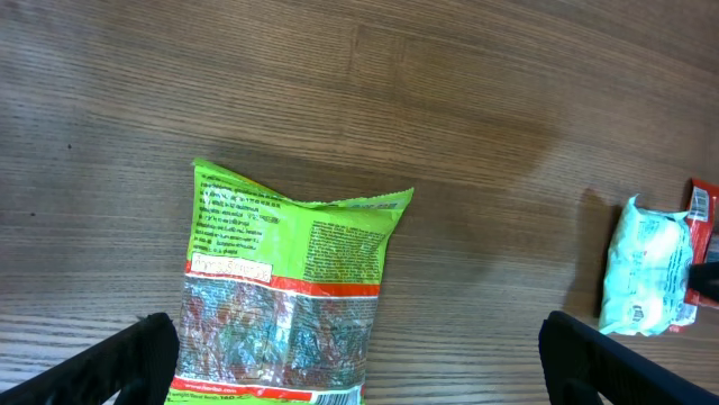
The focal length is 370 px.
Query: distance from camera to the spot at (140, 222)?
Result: The camera sees the spot at (140, 222) at a depth of 9.1 in.
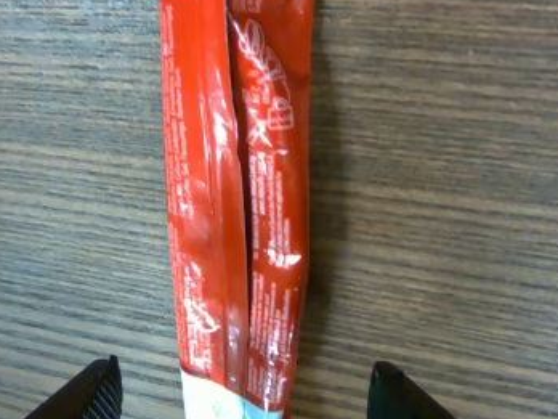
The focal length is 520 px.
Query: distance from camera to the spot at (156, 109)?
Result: The camera sees the spot at (156, 109) at a depth of 4.2 in.
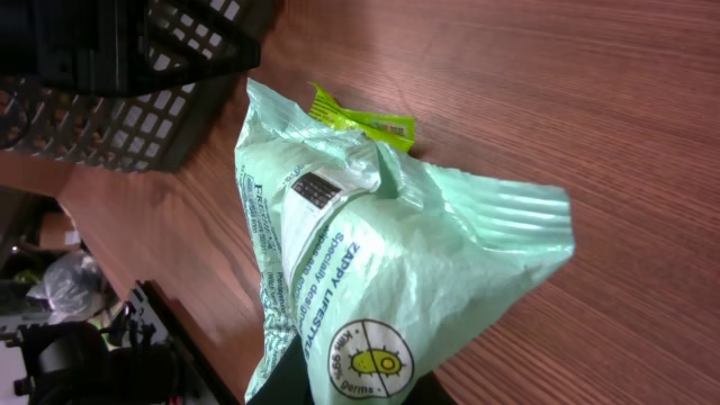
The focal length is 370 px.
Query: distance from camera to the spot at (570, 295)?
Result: The camera sees the spot at (570, 295) at a depth of 10.3 in.
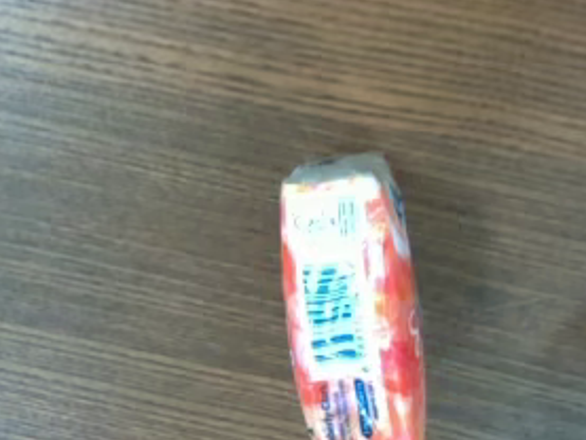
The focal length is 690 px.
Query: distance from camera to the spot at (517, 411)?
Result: The camera sees the spot at (517, 411) at a depth of 8.5 in.
